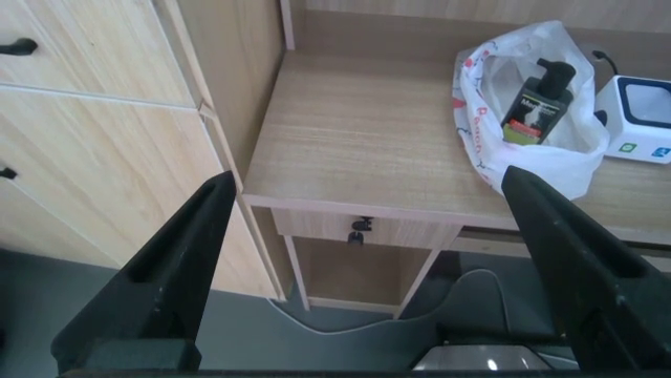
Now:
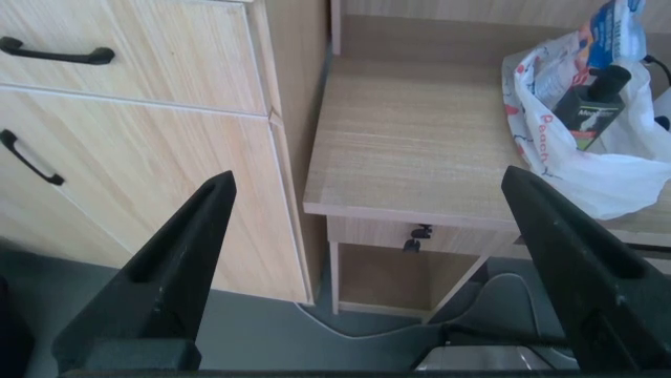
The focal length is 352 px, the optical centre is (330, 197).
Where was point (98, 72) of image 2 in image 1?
[25, 64]
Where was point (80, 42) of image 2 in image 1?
[2, 33]
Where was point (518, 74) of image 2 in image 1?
[466, 67]
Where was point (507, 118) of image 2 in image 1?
[453, 111]
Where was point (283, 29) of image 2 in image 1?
[207, 22]
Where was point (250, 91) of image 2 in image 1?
[174, 83]
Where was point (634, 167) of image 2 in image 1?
[557, 158]
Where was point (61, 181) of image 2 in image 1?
[13, 174]
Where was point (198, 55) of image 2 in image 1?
[117, 46]
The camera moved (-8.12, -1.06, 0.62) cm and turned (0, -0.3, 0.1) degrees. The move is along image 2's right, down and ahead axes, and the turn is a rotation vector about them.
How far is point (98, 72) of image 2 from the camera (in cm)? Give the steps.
Match in image 1: (25, 64)
Lens distortion: small
Without the rotation = (25, 64) rotated by (0, 0.3, -0.1) degrees = (28, 65)
Parallax in x = 28 - 98 = -70 px
Pixels from centre = 28 - 330 = -302 px
Depth = (focal length × move right - pixels from centre × move ahead) / parallax = (352 × (-8.12) - (-302) × 0.62) / (-70) = (-2858.24 - (-187.24)) / (-70) = -2671 / (-70) = 38.2 cm
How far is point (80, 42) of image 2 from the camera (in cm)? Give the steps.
Match in image 1: (2, 33)
Lens distortion: small
Without the rotation = (2, 33) rotated by (0, 0.3, -0.1) degrees = (5, 34)
Parallax in x = 5 - 80 = -75 px
Pixels from centre = 5 - 330 = -325 px
Depth = (focal length × move right - pixels from centre × move ahead) / parallax = (352 × (-8.12) - (-325) × 0.62) / (-75) = (-2858.24 - (-201.5)) / (-75) = -2656.74 / (-75) = 35.4 cm
